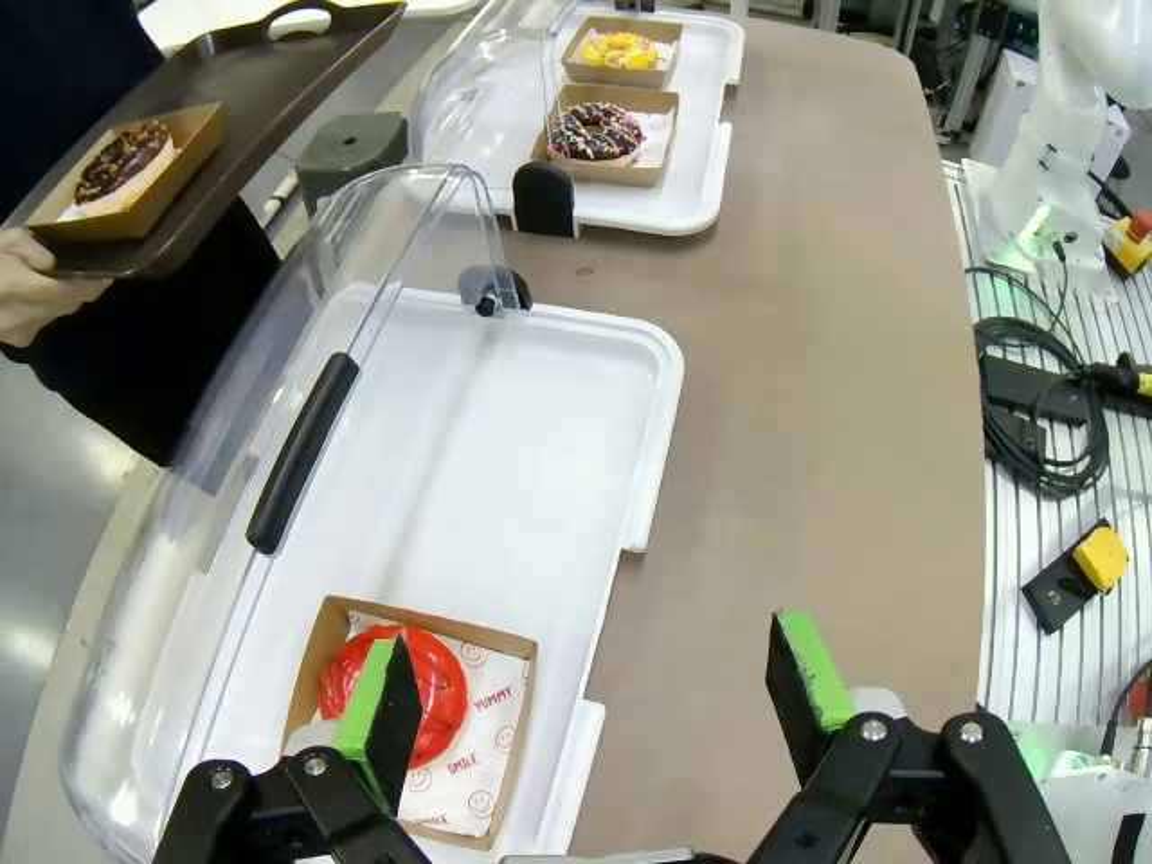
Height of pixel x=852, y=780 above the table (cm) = 32
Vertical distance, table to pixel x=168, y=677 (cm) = 17
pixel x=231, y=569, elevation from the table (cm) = 18
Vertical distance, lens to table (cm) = 42
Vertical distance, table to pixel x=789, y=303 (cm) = 0
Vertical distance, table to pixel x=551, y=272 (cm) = 0
